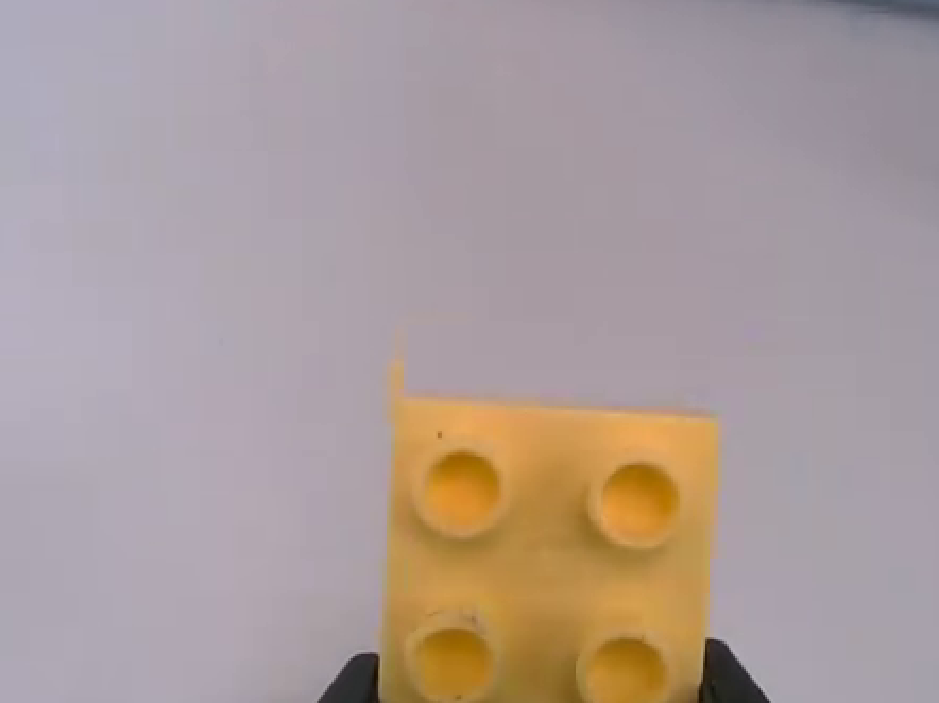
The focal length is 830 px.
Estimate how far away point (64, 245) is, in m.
0.261
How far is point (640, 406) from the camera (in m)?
0.249
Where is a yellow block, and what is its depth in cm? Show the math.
Position in the image: (551, 527)
Endpoints: (385, 599), (706, 619)
Size in the image = √((706 − 385)² + (619 − 599)²) = 322 px
Actual size ≈ 3.0 cm
Depth = focal length × actual size / size in the image = 830 × 3.0 / 322 = 7.7 cm
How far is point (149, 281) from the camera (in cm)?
25.7
